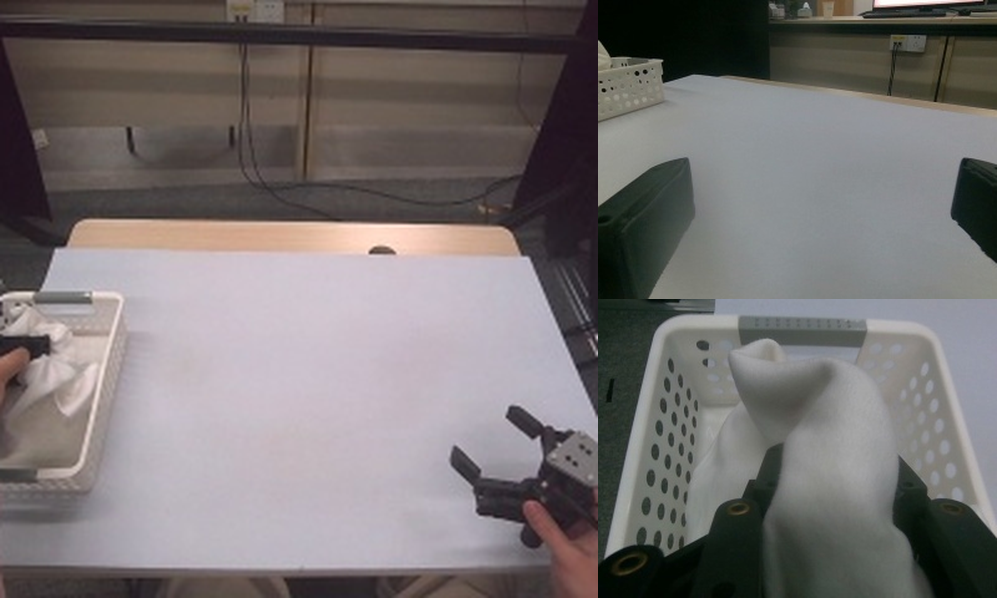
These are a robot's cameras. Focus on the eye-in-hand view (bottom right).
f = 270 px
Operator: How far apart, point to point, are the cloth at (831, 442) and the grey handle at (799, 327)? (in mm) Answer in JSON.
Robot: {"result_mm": 116}
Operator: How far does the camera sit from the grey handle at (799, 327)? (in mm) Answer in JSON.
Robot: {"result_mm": 166}
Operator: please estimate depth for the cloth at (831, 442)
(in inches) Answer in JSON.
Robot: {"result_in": 3.0}
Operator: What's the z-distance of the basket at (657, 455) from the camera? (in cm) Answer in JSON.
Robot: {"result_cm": 14.1}
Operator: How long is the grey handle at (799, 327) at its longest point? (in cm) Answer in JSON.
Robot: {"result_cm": 7.8}
